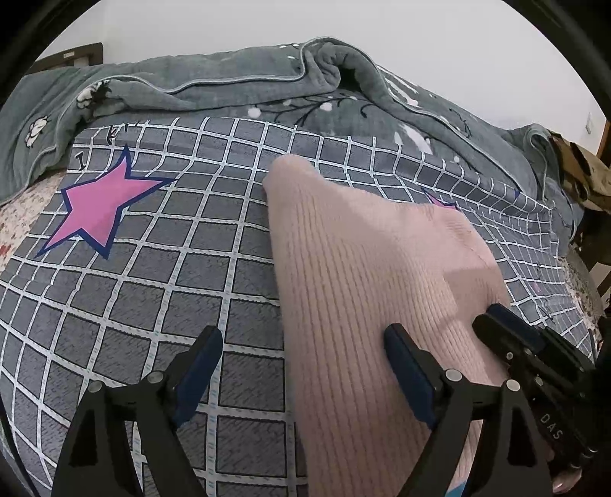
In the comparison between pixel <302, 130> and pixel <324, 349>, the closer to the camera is pixel <324, 349>.
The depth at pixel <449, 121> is 33 cm.
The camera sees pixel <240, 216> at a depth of 21 cm.
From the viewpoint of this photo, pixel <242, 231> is 20 cm away.
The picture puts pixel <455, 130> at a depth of 33 cm.
